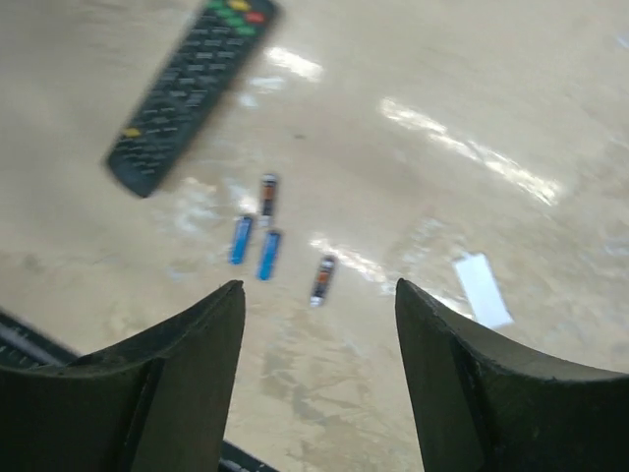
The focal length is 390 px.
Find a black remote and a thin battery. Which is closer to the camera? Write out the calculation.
Black remote: at (230, 27), depth ≈ 27.5 cm
Thin battery: at (246, 223), depth ≈ 31.9 cm
Depths: 27.5 < 31.9
Closer: black remote
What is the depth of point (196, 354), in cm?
9.3
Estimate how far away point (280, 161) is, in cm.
30.8
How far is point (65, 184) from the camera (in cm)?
35.4
